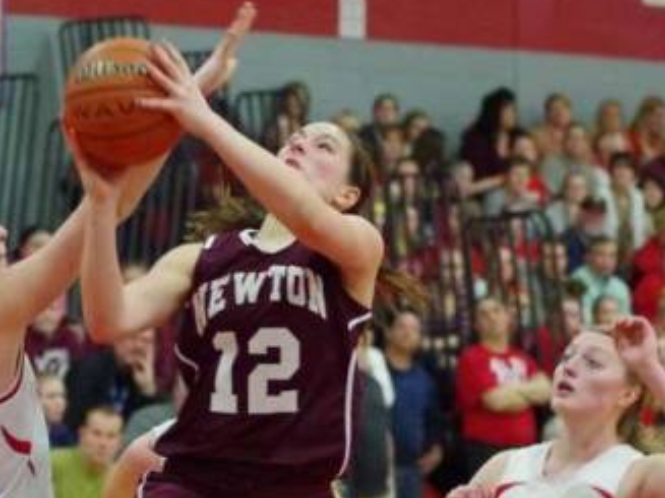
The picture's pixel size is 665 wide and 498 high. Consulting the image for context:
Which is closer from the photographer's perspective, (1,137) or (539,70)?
(1,137)

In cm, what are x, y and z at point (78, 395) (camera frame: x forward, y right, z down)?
(1126, -131, 75)

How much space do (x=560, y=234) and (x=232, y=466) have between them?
1061 cm

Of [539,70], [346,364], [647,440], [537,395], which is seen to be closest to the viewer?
[346,364]

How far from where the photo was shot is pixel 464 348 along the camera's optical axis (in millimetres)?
13828

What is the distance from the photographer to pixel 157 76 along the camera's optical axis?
4.62 metres

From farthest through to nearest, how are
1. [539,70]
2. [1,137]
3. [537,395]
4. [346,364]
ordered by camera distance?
[539,70]
[1,137]
[537,395]
[346,364]

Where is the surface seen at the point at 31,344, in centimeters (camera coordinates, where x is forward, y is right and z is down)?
(1192, -164, 52)

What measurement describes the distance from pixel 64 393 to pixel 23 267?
6.40 m

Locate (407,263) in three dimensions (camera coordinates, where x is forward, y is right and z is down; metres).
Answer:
(14.00, 0.48, 0.09)

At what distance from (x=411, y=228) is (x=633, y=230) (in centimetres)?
236

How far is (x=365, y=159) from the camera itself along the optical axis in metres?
5.56

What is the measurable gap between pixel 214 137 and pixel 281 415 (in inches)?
29.1

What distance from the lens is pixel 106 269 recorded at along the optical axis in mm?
4897

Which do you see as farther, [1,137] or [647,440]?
[1,137]

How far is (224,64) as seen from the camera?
4.93 m

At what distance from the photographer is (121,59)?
15.3ft

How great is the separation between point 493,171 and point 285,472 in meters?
11.3

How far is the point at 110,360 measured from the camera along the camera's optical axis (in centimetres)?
1132

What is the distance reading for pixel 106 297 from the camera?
4961 mm

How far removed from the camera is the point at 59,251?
15.2 feet

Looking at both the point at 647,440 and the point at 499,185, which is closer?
the point at 647,440

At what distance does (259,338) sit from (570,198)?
1078 centimetres
